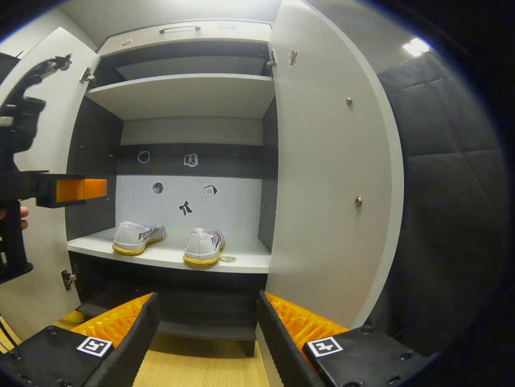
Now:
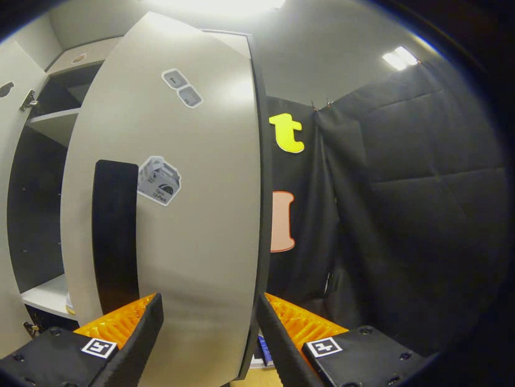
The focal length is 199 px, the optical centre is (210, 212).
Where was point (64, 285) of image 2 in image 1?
[111, 236]
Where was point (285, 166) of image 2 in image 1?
hidden
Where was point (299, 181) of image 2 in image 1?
hidden
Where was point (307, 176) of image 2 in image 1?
hidden
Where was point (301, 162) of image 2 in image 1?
hidden
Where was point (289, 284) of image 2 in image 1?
hidden
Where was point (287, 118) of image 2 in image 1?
hidden
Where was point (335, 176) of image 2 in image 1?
hidden
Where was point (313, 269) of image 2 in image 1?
hidden
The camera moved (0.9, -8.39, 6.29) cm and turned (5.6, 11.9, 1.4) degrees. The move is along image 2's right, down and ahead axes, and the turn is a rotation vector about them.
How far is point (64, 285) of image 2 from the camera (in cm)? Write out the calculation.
Same point in image 1: (111, 236)
Lens distortion: too large to triangulate
Depth ≈ 38.1 cm
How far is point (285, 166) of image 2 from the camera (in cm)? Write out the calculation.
Same point in image 1: hidden, so can't triangulate
Depth ≈ 91.1 cm
